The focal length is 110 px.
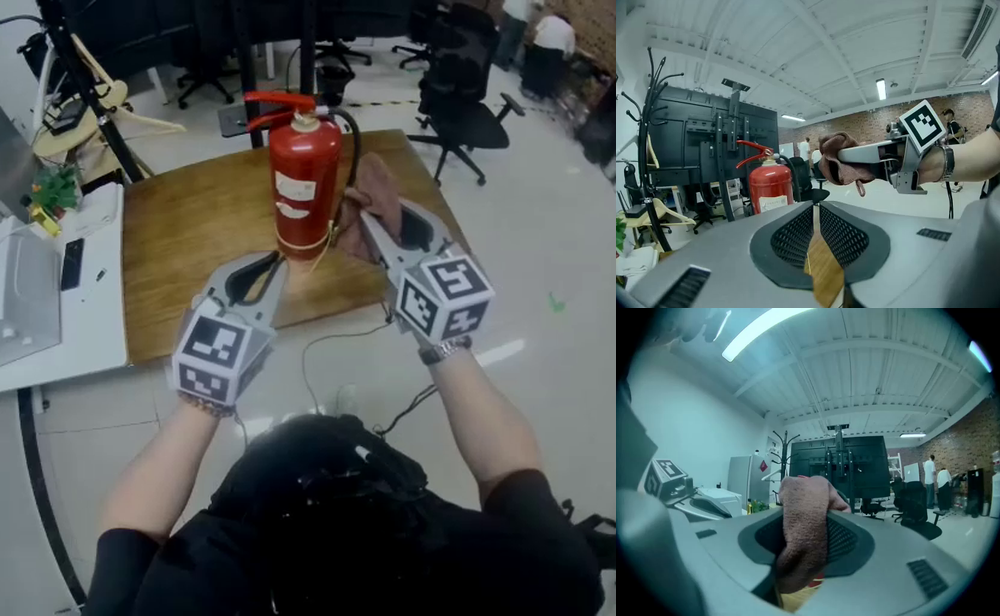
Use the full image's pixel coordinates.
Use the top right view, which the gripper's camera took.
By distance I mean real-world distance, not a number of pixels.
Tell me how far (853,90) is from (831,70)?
1.211m

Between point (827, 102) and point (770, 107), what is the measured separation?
209.1 cm

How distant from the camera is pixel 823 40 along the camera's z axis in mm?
1138

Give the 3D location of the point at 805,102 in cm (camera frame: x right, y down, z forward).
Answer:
(-9.4, -179.2, 361.3)

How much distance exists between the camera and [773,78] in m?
2.195

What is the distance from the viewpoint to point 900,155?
0.499 ft

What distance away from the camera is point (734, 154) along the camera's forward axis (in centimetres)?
82.0

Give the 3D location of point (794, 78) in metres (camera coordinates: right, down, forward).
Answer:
(-0.345, -1.798, 2.320)

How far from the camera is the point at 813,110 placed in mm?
4330

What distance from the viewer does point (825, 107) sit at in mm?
3980

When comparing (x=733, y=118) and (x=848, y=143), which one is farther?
(x=733, y=118)

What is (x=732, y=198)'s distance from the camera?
2.659m

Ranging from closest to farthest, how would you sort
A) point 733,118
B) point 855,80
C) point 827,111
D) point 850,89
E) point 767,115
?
1. point 733,118
2. point 767,115
3. point 855,80
4. point 850,89
5. point 827,111

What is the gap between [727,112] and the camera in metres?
0.797

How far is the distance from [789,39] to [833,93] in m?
2.188

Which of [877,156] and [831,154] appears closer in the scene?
[877,156]

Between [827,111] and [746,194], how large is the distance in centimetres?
383.3

